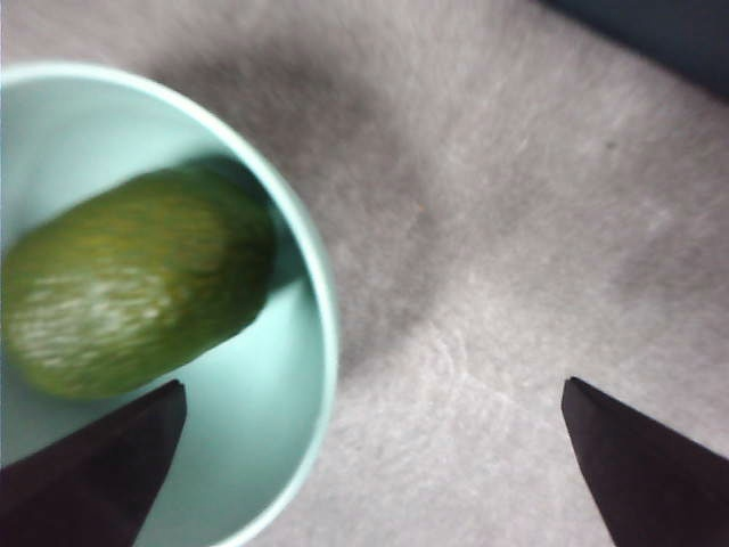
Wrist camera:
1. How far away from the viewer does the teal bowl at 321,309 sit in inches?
4.4 in
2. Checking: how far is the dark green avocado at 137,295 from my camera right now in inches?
4.8 in
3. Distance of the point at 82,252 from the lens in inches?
4.8 in
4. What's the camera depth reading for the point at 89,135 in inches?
5.5 in
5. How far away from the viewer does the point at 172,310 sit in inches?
4.9 in
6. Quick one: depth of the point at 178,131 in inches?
5.4 in
